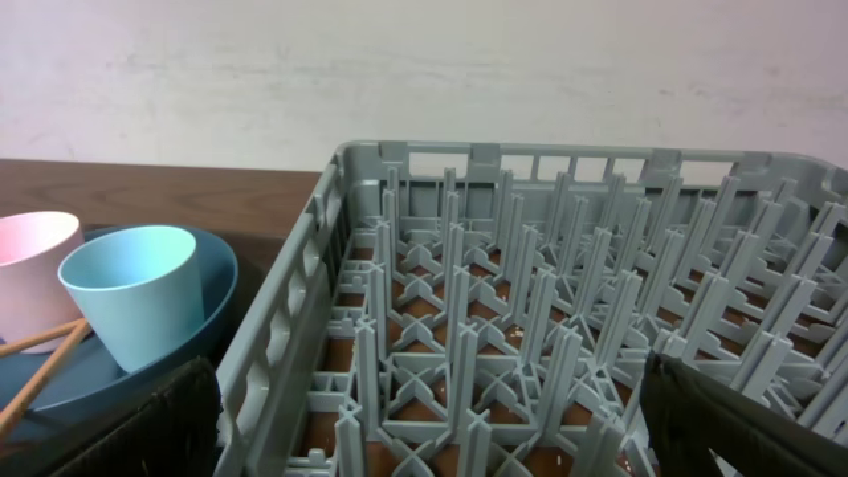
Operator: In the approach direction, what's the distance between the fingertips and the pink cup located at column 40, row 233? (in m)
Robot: The pink cup located at column 40, row 233 is 0.208 m ahead.
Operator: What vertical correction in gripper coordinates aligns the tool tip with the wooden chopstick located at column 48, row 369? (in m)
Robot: Shift 0.093 m down.
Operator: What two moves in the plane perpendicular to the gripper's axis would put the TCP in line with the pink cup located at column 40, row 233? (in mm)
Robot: It's 277 mm left and 55 mm down in the gripper's frame.
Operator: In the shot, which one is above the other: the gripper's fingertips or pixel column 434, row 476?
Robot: In the shot, the gripper's fingertips are above pixel column 434, row 476.
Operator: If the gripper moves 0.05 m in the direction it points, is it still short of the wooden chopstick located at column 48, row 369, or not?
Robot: yes
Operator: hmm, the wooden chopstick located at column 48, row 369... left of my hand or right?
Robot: Hmm, left.
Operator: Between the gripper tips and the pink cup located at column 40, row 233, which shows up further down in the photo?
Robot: The gripper tips are further down in the photo.
